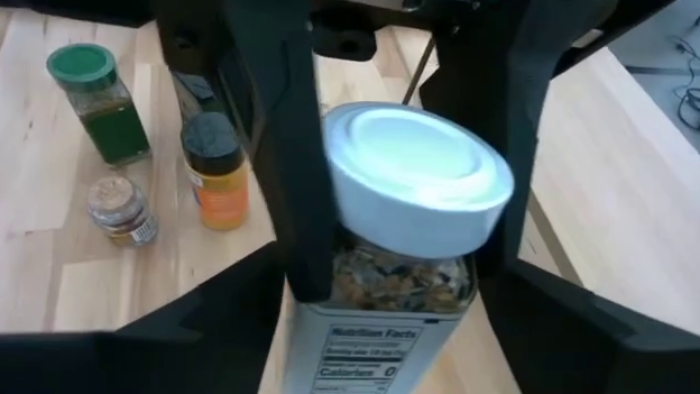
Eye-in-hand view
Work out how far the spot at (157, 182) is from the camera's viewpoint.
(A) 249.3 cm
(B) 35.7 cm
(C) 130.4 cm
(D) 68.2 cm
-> B
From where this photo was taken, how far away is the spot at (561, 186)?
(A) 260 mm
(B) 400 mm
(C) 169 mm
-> A
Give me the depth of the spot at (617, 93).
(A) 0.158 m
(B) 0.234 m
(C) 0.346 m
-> C
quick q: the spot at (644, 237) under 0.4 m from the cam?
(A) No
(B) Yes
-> B
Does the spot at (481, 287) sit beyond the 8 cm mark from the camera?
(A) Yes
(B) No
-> A
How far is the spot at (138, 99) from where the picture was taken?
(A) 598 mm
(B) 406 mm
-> B
